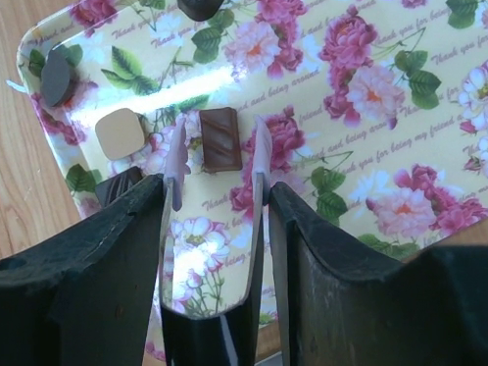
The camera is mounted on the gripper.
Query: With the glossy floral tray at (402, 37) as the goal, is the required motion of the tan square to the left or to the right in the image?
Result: right
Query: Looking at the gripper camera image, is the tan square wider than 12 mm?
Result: yes
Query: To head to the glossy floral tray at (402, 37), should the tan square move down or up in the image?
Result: up
